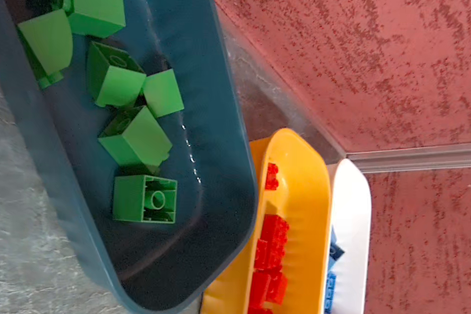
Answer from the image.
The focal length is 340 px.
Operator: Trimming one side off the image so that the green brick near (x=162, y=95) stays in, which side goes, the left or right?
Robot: Right
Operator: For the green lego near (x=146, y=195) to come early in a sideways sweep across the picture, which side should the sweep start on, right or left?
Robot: Left
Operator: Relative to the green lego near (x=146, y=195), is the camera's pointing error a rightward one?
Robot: Yes
